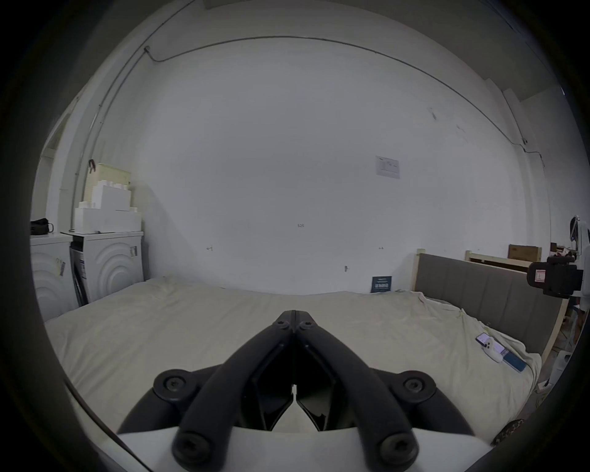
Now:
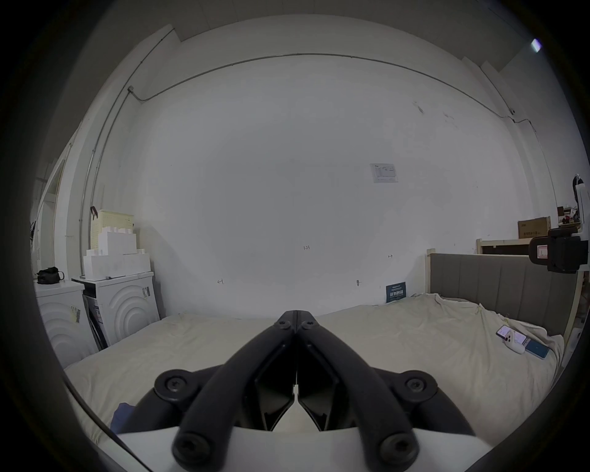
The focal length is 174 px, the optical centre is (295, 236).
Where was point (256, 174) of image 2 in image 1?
[262, 147]
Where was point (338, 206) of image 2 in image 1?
[338, 190]
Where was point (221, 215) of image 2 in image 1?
[220, 182]
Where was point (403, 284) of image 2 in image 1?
[389, 278]
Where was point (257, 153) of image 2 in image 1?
[267, 127]
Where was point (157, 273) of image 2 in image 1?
[147, 233]
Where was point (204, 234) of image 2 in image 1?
[200, 199]
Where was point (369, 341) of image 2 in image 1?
[351, 325]
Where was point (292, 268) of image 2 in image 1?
[284, 244]
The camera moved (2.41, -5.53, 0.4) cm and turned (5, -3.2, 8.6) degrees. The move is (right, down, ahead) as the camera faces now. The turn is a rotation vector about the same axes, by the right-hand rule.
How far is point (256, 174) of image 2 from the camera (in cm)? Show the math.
Same point in image 1: (262, 147)
Lens distortion: too large to triangulate
Estimated depth ~ 121.2 cm
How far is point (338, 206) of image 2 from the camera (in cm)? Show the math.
Same point in image 1: (338, 190)
Lens distortion: small
Corrected for the turn = (338, 190) rotated by (-5, 3.2, -8.6) degrees = (341, 199)
Shift in y = 199 - 206 = -7 px, too small to triangulate
Estimated depth ~ 118.5 cm
